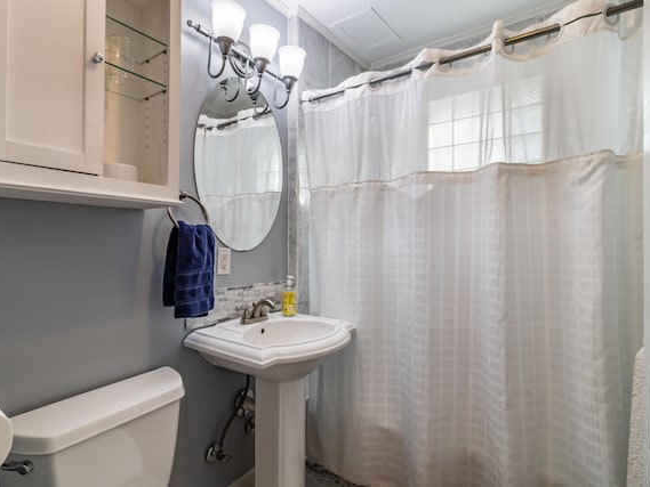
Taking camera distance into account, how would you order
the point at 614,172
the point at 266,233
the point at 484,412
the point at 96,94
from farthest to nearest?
the point at 266,233
the point at 484,412
the point at 614,172
the point at 96,94

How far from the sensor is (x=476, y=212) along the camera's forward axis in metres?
1.29

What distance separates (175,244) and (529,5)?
2.14 meters

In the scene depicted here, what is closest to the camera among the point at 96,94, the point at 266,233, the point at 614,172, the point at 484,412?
the point at 96,94

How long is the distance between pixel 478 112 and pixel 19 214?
1.58 metres

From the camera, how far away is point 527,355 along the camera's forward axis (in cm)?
119

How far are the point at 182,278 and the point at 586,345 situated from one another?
4.66 ft

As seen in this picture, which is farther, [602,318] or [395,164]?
[395,164]

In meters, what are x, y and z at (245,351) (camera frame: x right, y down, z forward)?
(-0.28, 0.37, 1.07)

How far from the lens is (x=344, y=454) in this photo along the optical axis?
5.12 ft

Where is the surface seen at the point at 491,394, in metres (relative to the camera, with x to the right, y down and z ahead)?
(0.65, 0.59, 1.22)

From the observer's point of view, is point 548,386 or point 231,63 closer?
point 548,386

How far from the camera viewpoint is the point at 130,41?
3.30 ft

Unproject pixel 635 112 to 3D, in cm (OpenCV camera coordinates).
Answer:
(103, -44, 103)

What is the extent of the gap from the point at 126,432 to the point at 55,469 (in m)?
0.16

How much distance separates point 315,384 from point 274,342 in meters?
0.47

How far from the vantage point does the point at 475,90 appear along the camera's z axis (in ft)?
4.20

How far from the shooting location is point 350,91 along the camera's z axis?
1.59m

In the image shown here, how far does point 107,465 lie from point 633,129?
189cm

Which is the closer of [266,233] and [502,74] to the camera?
[502,74]

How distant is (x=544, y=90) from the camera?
1158 mm

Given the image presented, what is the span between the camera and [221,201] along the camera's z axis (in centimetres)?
142

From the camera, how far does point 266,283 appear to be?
5.36ft
